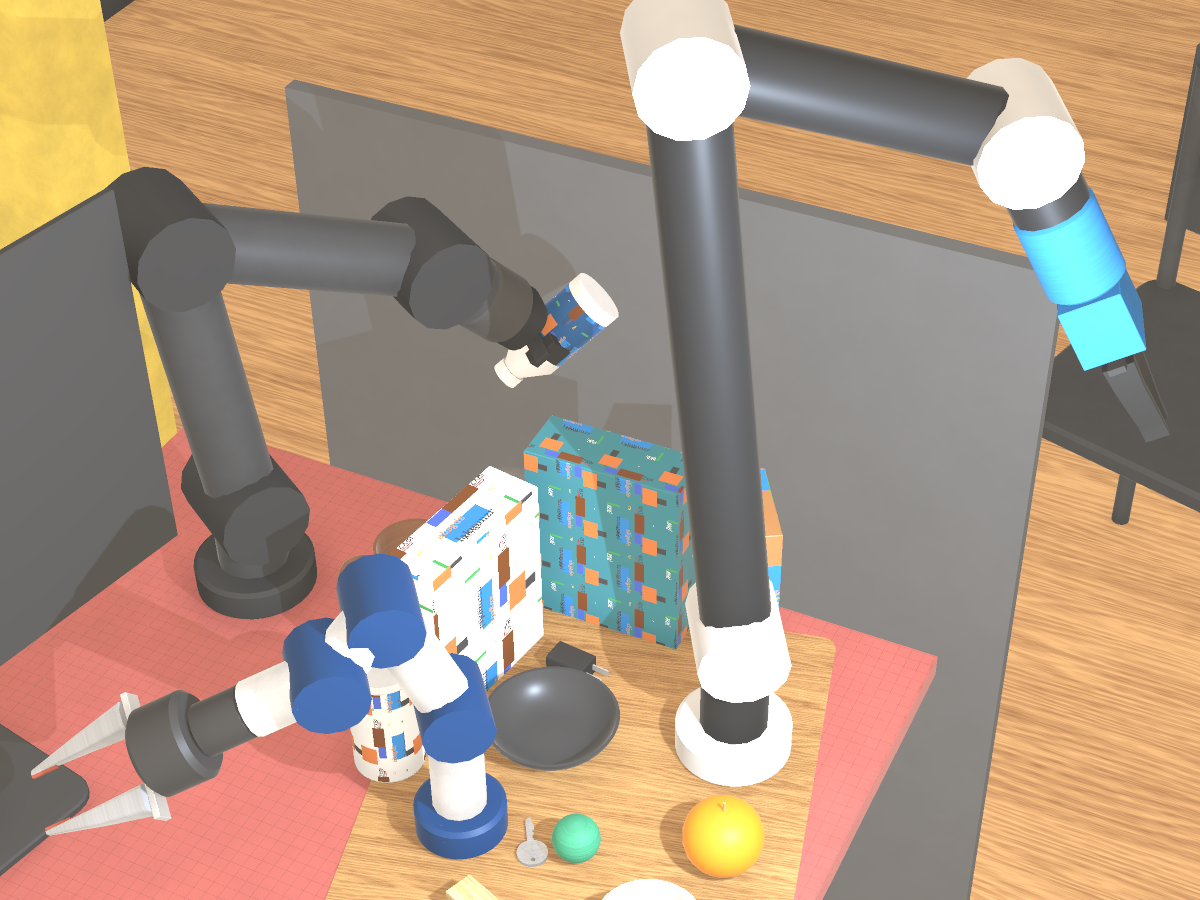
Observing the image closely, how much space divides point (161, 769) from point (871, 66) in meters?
0.78

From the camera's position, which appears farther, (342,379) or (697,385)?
(342,379)

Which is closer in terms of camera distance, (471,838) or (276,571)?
(471,838)

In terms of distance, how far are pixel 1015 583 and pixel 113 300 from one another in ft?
3.41

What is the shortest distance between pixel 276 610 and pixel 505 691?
26.6cm

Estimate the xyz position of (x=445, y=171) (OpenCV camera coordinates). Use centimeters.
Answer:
(-17.0, -30.7, 230.4)

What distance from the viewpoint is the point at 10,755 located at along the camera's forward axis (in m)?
1.92

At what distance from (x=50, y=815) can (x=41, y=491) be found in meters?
0.30

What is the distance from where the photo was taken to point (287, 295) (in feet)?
12.76

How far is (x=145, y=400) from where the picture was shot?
6.124 feet

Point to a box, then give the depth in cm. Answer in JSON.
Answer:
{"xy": [612, 530], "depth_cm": 197.1}

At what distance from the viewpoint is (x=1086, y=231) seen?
5.277 feet

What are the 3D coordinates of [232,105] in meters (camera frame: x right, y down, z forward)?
(-0.780, -0.731, 4.438)

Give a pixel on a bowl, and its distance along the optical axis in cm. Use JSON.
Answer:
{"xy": [553, 718], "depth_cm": 195.7}

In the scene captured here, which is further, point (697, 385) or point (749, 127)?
point (749, 127)

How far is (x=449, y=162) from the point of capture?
2.29 metres

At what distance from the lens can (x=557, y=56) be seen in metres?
4.59

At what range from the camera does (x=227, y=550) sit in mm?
2004

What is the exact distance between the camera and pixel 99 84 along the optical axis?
2.73 m
